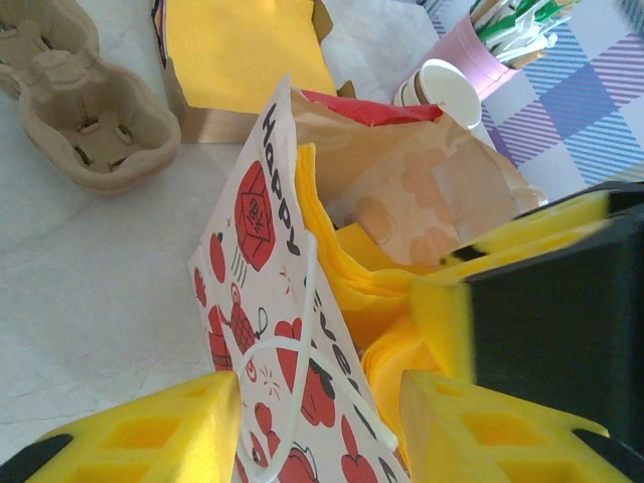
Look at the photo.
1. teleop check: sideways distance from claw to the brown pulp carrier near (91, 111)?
The left-right offset of the brown pulp carrier near (91, 111) with respect to the end effector is 20.2 centimetres left.
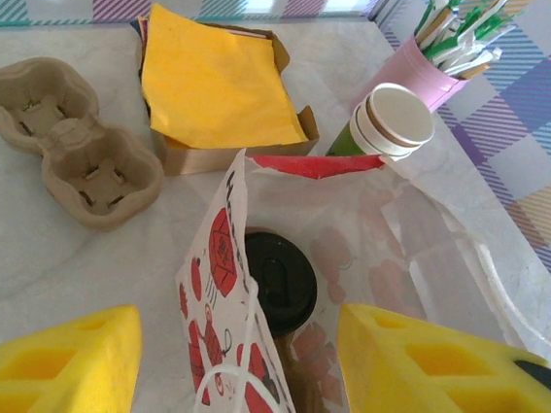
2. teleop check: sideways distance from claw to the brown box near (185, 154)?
The left-right offset of the brown box near (185, 154) with respect to the end effector is 5.8 centimetres left.
